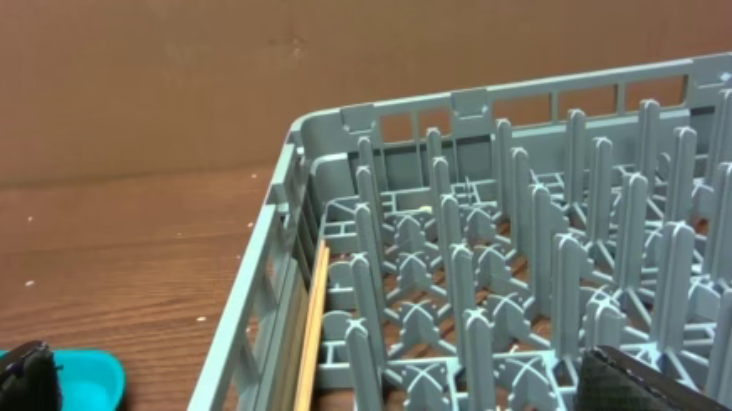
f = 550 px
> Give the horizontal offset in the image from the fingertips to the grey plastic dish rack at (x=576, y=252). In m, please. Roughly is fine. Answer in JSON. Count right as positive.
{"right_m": 0.14}
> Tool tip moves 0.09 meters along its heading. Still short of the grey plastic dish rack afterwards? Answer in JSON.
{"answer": true}
